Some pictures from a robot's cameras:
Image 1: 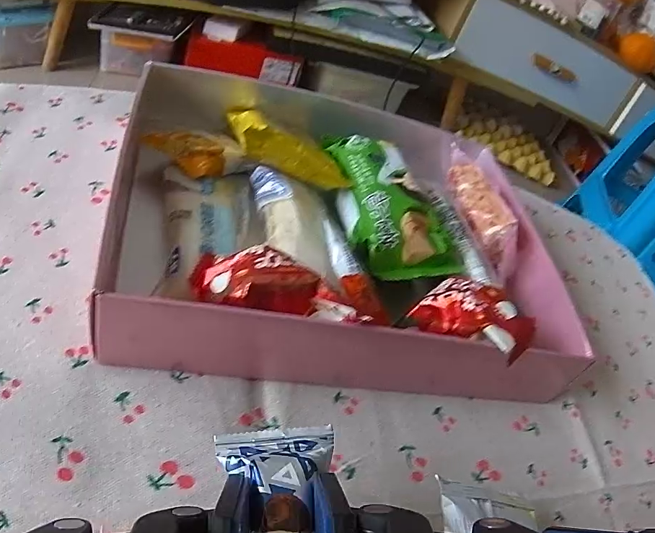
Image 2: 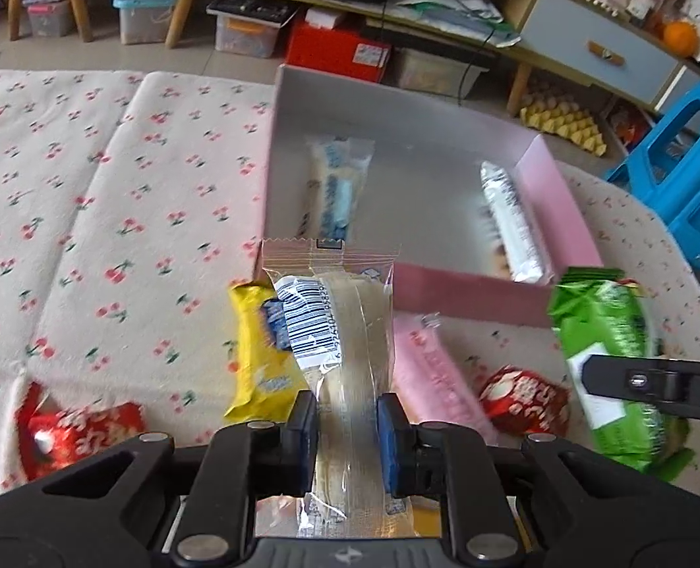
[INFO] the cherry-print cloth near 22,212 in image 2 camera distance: 27.3 cm
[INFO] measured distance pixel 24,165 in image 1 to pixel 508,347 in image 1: 27.9 cm
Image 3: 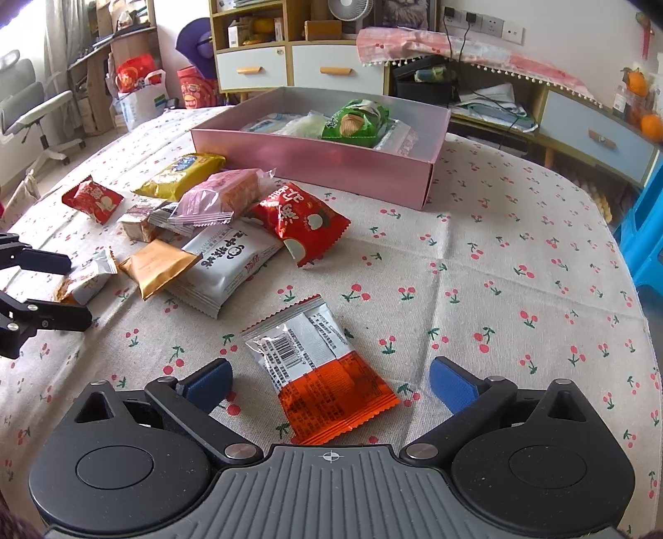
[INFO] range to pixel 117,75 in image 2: 38.2 cm
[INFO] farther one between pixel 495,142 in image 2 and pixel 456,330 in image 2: pixel 495,142 in image 2
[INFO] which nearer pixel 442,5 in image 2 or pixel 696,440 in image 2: pixel 696,440 in image 2
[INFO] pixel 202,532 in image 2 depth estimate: 6.2 cm
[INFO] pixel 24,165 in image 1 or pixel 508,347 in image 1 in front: pixel 508,347 in image 1
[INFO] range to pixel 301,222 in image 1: 27.7 cm
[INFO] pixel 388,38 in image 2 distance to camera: 100.2 cm
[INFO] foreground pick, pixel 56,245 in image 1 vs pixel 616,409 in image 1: pixel 56,245 in image 1
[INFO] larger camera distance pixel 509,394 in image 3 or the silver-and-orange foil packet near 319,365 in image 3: the silver-and-orange foil packet near 319,365 in image 3
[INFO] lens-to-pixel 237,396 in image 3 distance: 14.1 cm
